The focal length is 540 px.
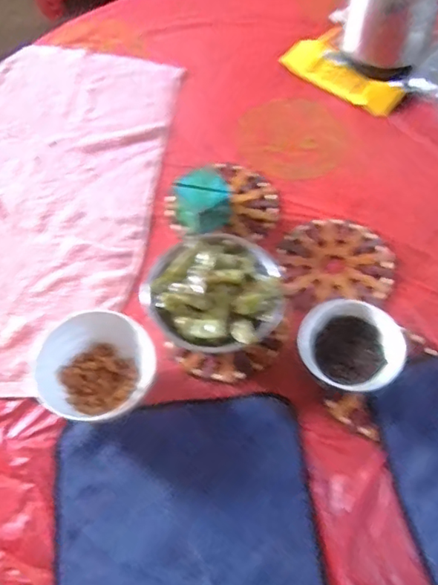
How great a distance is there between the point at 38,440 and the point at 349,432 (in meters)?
0.384

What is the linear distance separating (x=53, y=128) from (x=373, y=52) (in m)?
0.545

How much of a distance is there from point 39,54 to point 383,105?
0.604 metres

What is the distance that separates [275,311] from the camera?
664 millimetres

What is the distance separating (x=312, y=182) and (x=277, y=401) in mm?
384

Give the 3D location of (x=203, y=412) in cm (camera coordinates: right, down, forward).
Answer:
(-1.8, 14.9, 64.8)

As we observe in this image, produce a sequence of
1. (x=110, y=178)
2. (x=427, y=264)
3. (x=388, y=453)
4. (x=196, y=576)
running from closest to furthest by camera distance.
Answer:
(x=196, y=576) < (x=388, y=453) < (x=427, y=264) < (x=110, y=178)

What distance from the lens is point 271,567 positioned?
0.561 meters

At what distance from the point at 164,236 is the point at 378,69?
473mm

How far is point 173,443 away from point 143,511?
0.280 ft

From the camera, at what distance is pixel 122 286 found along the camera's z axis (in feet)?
2.515

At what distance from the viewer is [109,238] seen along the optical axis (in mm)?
818

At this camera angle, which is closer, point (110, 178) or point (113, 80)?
point (110, 178)

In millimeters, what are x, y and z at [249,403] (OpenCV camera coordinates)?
(39, 139, 654)

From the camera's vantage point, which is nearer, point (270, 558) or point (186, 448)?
point (270, 558)

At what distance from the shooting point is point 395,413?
0.642m

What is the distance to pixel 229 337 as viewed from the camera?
25.62 inches

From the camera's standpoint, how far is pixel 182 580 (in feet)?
1.840

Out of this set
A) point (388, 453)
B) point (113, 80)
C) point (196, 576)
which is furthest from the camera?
point (113, 80)

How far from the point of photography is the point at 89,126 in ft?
3.037

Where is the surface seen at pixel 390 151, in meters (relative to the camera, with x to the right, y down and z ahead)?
(0.280, -0.226, 0.891)

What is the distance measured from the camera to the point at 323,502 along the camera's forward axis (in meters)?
0.594

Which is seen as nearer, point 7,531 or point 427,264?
point 7,531
